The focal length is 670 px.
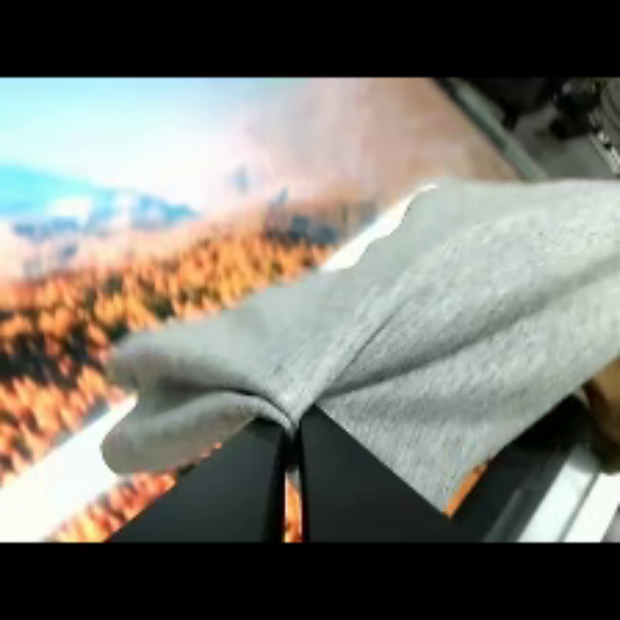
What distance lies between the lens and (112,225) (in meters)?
0.66

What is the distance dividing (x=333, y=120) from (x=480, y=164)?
9.32 inches

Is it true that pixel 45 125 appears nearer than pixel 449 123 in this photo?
Yes

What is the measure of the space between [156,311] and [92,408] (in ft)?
0.37

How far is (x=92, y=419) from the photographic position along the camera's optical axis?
0.57 m

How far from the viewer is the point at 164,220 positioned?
68.7 centimetres

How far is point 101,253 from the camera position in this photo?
63.9 centimetres

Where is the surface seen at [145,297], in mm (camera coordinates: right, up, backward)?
(-137, 22, -636)

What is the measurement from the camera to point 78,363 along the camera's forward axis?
0.58 meters

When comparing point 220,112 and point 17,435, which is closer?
point 17,435

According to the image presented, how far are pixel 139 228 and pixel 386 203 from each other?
32.3 cm

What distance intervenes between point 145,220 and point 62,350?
0.17 m

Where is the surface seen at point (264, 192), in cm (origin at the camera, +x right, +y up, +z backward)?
(-2.8, 14.7, -76.2)

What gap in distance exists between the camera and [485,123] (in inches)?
39.78

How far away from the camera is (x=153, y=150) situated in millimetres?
725

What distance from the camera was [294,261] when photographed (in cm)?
73.0

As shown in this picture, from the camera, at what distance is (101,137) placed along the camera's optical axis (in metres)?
0.70

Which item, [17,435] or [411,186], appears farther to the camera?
[411,186]

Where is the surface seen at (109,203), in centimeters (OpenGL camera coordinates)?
(-18.1, 11.8, -67.0)

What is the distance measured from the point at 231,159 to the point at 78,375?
0.32 m

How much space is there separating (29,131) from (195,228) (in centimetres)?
19.1
